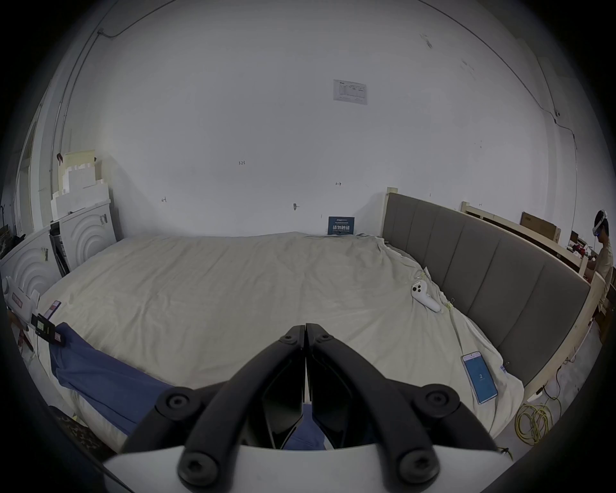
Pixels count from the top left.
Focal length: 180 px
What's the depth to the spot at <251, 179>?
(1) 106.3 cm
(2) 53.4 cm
(1)
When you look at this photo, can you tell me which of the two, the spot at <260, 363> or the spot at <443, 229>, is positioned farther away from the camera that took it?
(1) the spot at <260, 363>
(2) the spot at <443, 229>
(2)
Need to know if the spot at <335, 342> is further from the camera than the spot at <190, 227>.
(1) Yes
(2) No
(2)
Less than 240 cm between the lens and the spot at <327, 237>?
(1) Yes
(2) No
(1)
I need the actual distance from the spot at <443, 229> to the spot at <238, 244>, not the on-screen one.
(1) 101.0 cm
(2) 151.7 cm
(1)
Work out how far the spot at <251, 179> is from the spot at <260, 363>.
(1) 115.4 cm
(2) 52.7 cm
(1)
